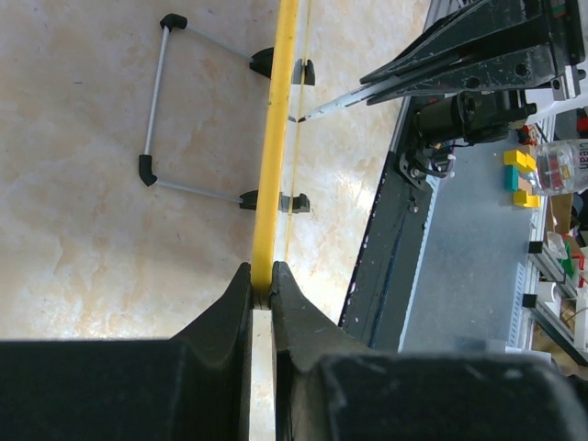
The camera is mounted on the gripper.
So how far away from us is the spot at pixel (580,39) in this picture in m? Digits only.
0.225
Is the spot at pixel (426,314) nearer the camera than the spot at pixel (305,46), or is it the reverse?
spot at pixel (305,46)
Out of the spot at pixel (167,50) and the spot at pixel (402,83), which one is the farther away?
spot at pixel (167,50)
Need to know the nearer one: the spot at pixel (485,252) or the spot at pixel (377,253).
spot at pixel (377,253)
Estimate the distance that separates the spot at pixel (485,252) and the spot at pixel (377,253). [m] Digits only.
0.330
